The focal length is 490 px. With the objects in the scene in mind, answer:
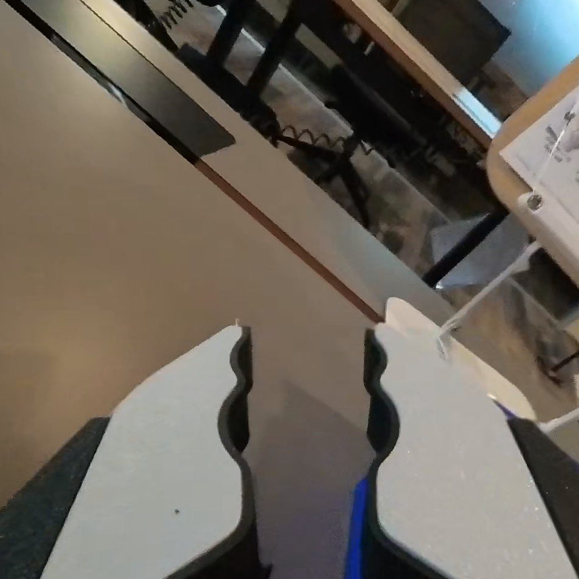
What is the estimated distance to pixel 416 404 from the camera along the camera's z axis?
0.300ft

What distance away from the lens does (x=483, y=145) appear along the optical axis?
61.53 inches

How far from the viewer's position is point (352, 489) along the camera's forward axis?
297mm

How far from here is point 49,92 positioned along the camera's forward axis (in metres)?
0.414

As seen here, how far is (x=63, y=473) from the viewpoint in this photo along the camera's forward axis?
0.255ft

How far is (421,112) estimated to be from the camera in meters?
1.693

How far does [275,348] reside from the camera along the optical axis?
1.162 ft

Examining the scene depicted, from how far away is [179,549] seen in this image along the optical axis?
0.063m
